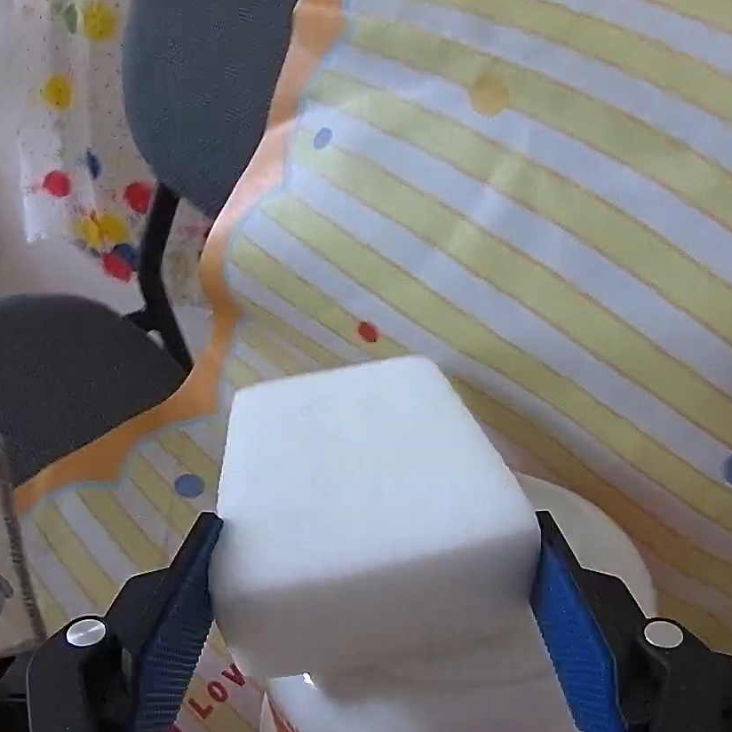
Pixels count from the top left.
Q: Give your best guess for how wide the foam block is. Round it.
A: Best guess: 7 cm.
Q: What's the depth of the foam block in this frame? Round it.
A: I'd say 11 cm.
